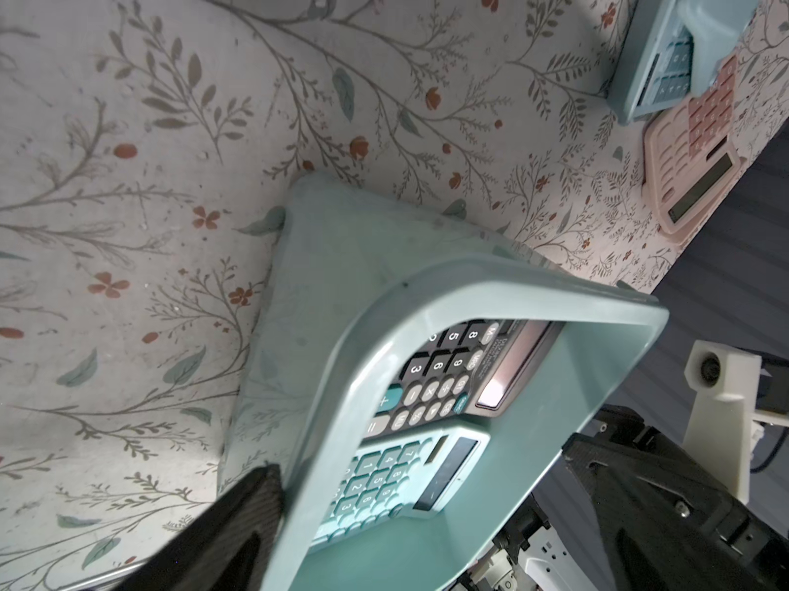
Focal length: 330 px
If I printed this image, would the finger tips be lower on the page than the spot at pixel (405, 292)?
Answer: Yes.
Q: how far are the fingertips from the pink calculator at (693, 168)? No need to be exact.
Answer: Close to 18 inches.
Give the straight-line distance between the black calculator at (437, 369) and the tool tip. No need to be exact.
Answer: About 5 inches.
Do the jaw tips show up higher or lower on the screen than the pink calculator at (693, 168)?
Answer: In the image, the jaw tips appear lower than the pink calculator at (693, 168).
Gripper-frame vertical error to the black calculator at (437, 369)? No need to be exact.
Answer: Move 2 inches down.
